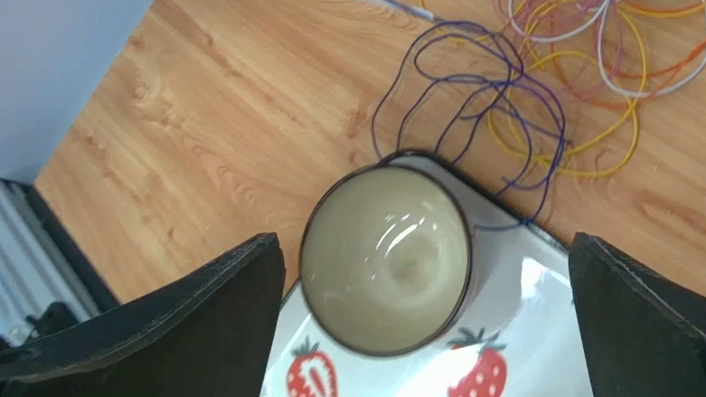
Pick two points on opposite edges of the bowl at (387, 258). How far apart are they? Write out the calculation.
Real size: about 12.8 cm
Edges: (385, 165), (385, 355)
Size in the image = 355 - 165 = 190 px
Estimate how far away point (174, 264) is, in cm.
55.5
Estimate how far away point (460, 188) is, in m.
0.439
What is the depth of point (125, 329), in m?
0.085
